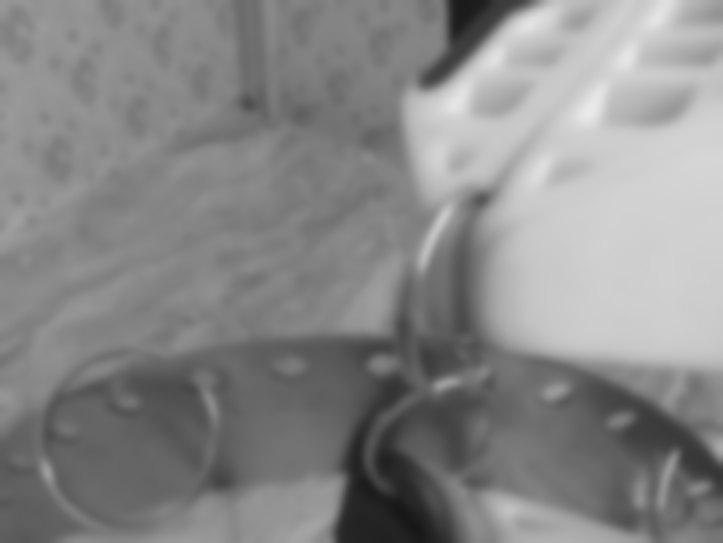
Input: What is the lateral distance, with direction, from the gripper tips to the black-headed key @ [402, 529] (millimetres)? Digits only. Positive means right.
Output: 7
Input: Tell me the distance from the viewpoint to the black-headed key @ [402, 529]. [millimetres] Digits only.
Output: 81
